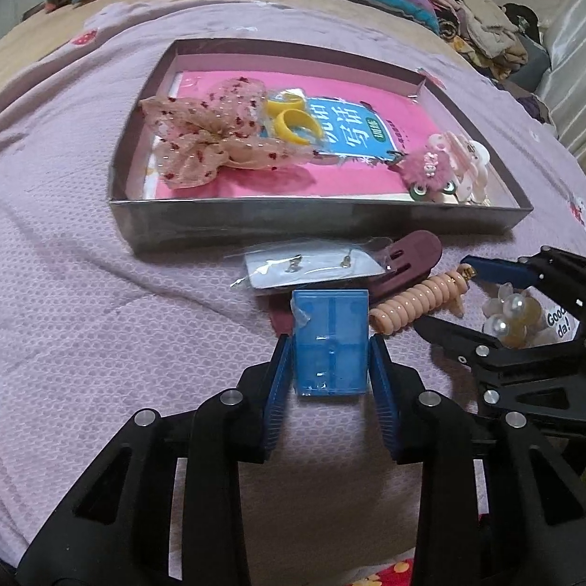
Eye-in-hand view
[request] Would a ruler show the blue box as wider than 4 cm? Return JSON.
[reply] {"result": false}
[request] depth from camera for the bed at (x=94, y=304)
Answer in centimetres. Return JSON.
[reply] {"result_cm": 10.7}
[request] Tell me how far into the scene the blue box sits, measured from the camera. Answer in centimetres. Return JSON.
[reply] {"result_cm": 11.0}
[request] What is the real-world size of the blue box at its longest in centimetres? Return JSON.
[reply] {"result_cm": 4.3}
